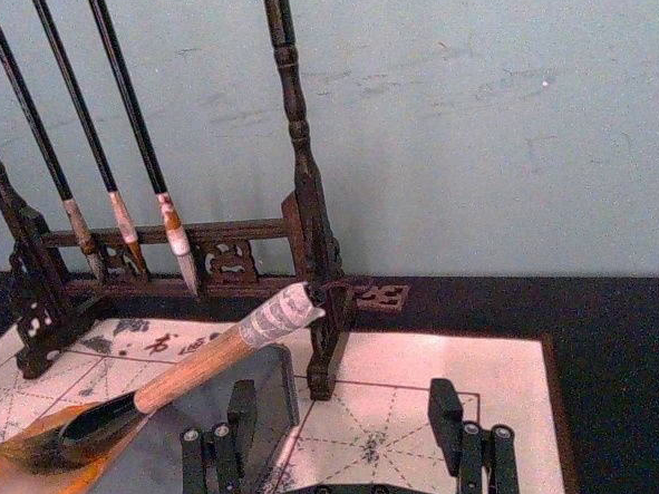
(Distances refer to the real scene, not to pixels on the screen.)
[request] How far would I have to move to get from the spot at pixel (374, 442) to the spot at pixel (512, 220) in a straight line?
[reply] 21.2 cm
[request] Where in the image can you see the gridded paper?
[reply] (416, 377)
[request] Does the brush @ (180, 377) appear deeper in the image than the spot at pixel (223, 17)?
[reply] no
